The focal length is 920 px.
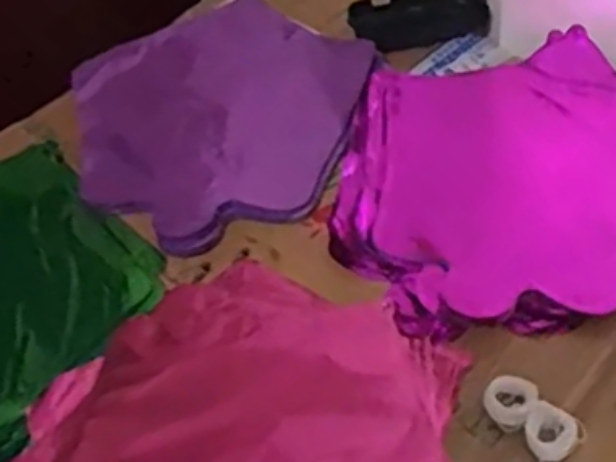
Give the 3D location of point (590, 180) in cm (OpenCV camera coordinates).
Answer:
(18.9, -3.4, 60.3)

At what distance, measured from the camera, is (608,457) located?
49.1 centimetres

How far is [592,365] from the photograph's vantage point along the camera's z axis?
52.5 centimetres

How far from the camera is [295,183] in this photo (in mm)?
637

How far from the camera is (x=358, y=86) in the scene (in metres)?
0.701

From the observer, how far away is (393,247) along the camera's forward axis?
23.12 inches

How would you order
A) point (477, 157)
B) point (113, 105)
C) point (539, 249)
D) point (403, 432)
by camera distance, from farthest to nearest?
point (113, 105) > point (477, 157) > point (539, 249) > point (403, 432)

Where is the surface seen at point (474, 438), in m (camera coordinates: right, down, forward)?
(0.092, 0.115, 0.509)

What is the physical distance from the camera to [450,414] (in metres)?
0.518

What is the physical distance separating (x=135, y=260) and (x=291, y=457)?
0.585 feet

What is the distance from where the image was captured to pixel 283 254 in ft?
1.989

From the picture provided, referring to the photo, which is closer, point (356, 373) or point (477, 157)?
point (356, 373)

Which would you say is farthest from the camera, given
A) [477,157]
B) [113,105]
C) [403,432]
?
[113,105]

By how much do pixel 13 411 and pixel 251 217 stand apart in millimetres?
189

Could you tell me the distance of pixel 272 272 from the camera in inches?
23.51

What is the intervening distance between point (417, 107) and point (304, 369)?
23.1 cm

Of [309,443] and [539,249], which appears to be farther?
[539,249]

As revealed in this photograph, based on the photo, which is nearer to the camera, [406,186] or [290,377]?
[290,377]

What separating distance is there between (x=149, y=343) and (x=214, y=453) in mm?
84

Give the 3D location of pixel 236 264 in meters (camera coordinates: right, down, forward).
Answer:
(-0.046, 0.021, 0.604)

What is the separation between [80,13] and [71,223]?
57.5cm

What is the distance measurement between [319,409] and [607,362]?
168 mm

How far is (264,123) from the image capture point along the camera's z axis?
682mm
